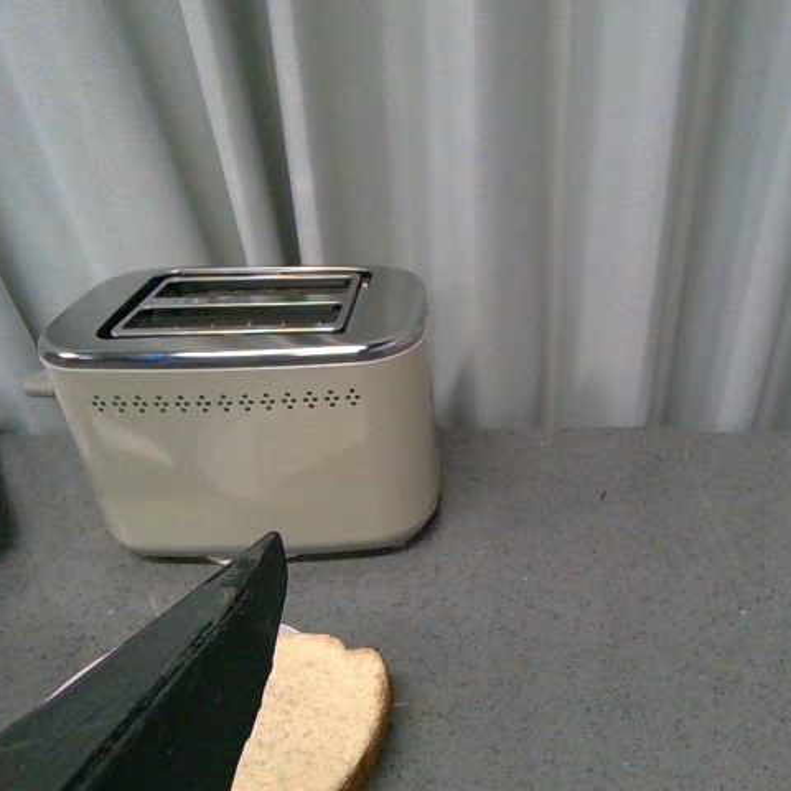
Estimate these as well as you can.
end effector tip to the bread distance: 301 millimetres
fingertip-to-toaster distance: 354 millimetres
